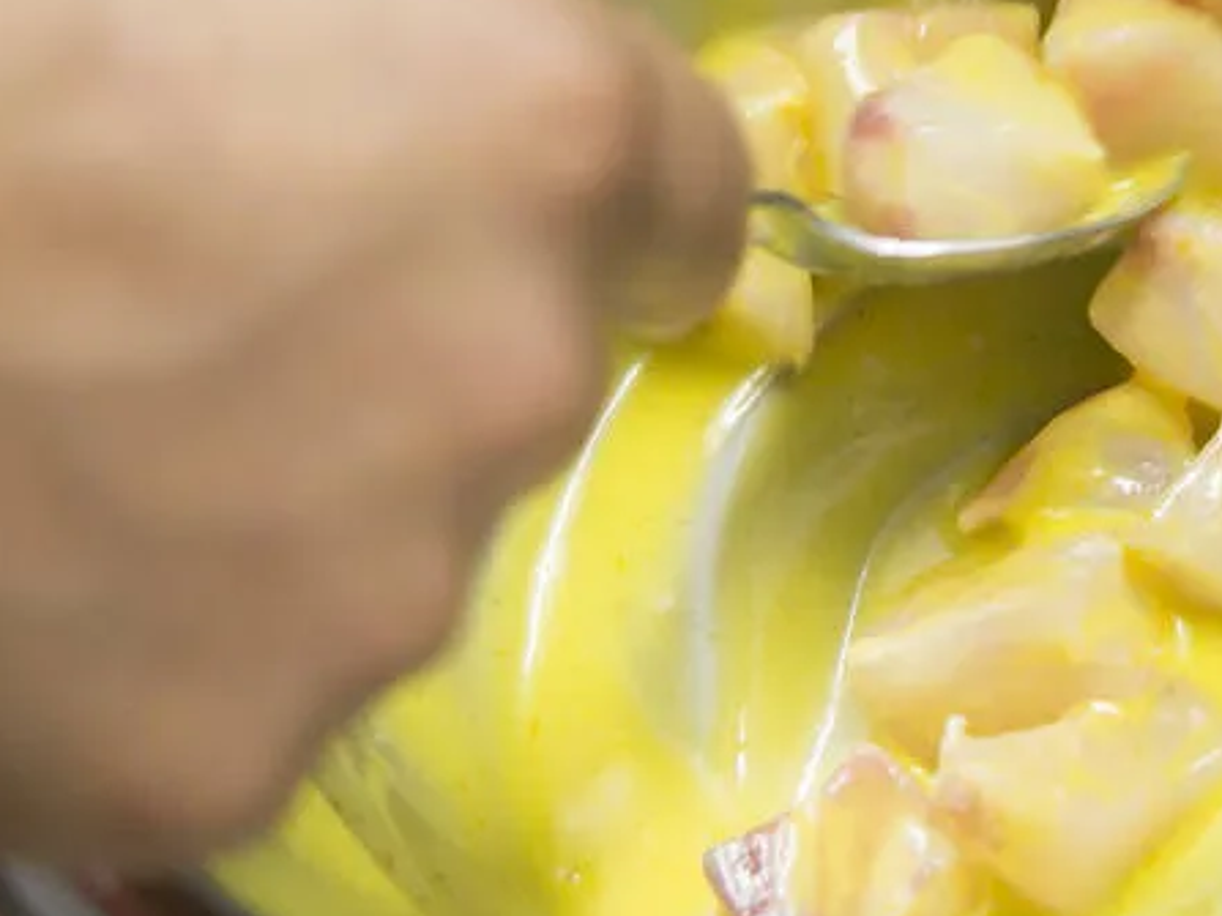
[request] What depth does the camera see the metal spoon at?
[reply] Approx. 48.8 centimeters
